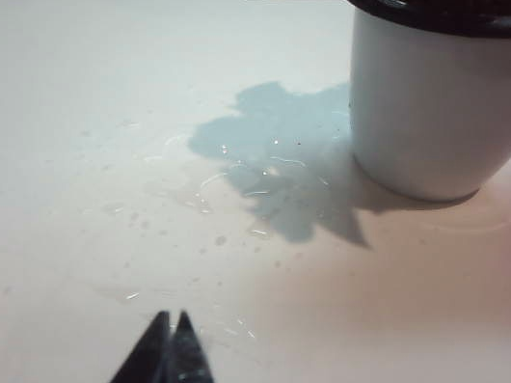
[request] How big is the sideways gap from the hand to the white pot at (x=434, y=95), and which way?
[reply] Right by 12.1 centimetres.
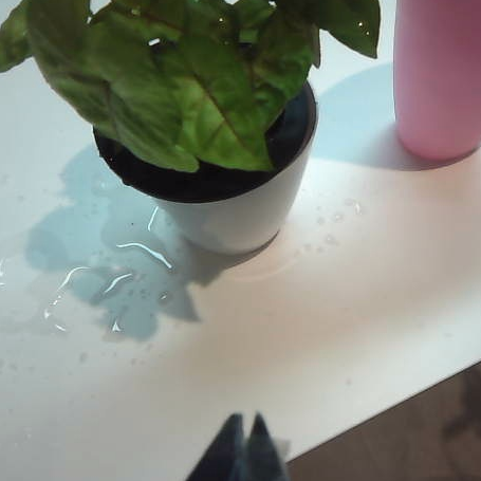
[request] How big is the sideways gap from the hand to the pink can at (x=477, y=47), and which way?
[reply] Right by 12.0 centimetres.
